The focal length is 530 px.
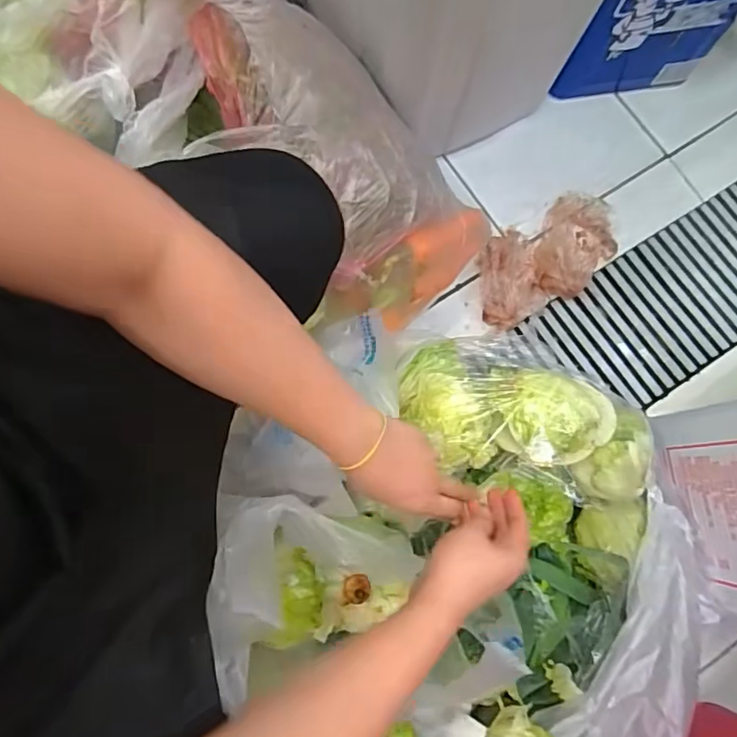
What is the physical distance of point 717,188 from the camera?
0.840m

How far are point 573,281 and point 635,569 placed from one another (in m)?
0.396

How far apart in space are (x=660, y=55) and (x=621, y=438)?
585 mm

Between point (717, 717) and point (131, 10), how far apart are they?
988mm

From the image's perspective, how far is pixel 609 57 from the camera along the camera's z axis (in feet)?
2.557

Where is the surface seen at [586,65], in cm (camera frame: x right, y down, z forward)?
(32.0, -44.6, 78.8)

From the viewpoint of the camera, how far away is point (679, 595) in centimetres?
56.4

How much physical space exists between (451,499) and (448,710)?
0.859ft

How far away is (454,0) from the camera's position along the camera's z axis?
0.720 meters

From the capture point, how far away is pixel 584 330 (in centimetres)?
79.4

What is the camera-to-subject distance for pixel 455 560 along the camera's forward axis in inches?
17.24

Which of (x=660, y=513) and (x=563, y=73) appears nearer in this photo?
(x=660, y=513)

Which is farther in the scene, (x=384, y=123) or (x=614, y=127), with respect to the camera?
(x=614, y=127)

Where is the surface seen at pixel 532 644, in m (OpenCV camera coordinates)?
(0.187, 0.315, 0.615)

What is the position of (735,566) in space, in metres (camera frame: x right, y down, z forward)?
(0.383, 0.207, 0.566)

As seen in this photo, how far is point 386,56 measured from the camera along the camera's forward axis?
2.697ft

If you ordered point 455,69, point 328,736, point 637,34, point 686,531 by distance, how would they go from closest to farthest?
point 328,736
point 686,531
point 637,34
point 455,69

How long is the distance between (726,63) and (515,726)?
1.018 metres

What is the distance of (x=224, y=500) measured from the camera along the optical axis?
0.518 metres

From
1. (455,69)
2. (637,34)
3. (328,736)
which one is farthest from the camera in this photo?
(455,69)

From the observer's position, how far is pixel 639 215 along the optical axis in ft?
2.710

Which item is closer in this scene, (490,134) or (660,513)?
(660,513)

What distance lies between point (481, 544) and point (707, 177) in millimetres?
734
